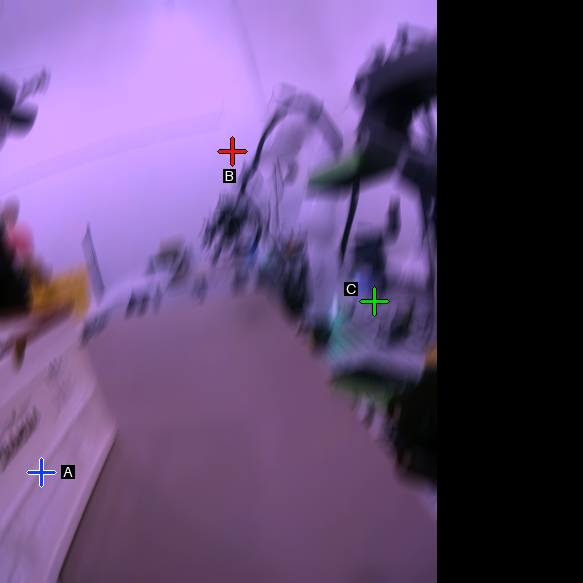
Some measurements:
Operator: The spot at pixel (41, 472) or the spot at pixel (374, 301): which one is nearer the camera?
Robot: the spot at pixel (41, 472)
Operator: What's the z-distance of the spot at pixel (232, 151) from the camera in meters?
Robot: 4.11 metres
